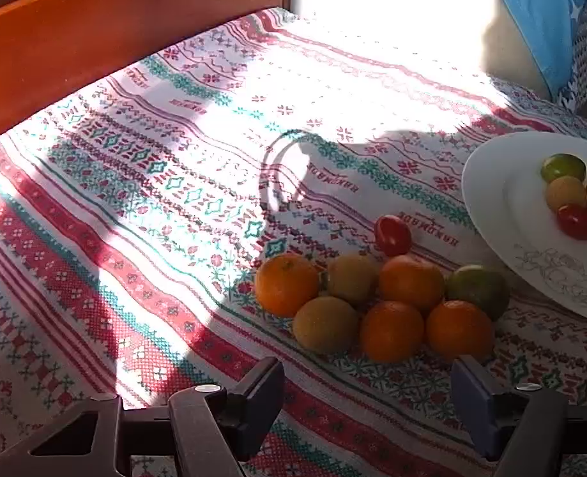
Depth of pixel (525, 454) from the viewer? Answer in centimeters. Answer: It's 6.8 centimeters away.
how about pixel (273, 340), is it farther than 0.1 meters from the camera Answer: Yes.
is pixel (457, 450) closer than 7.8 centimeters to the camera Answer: No.
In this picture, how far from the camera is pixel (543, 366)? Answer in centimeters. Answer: Pixel (543, 366) sits about 20.3 centimeters away.
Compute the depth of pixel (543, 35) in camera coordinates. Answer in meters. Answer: 0.372 meters from the camera.
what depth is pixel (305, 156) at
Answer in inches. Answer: 12.6 inches from the camera.
